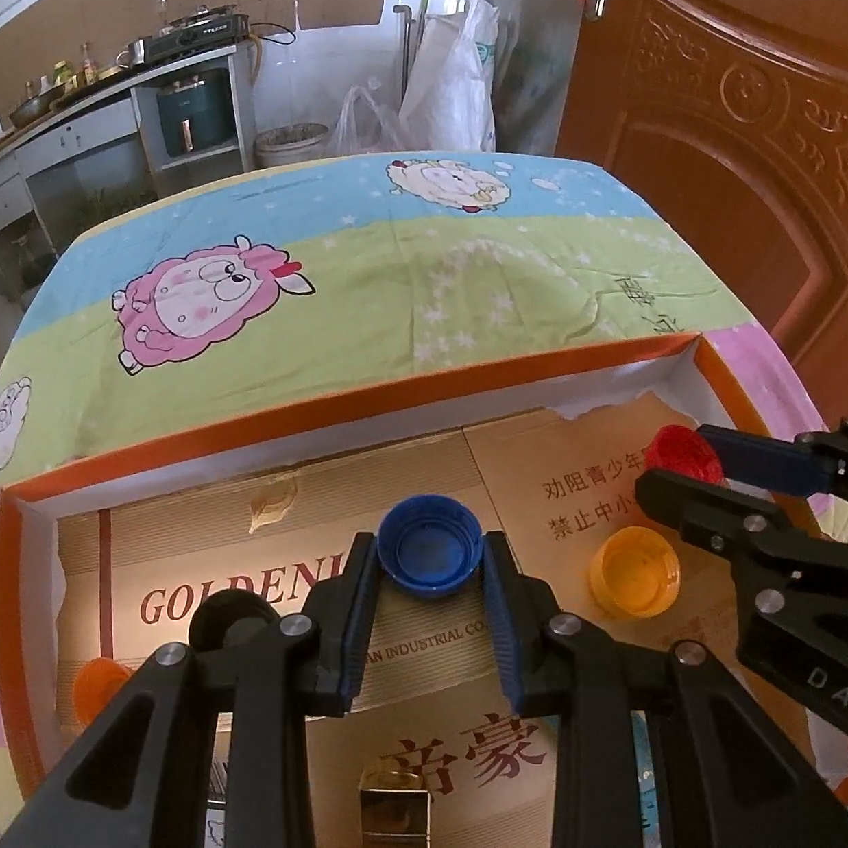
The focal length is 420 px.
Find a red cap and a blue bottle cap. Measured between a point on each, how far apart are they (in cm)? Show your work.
Red cap: pixel (677, 450), depth: about 13.2 cm
Blue bottle cap: pixel (430, 539), depth: about 12.4 cm
Difference in the image plane: about 9.2 cm
Depth difference = 13.2 - 12.4 = 0.8 cm
Straight-line distance = sqrt(difference in the image plane^2 + depth difference^2) = sqrt(9.2^2 + 0.8^2) = 9.2 cm
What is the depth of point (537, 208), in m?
0.272
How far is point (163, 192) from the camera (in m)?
1.049
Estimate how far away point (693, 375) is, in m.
0.161
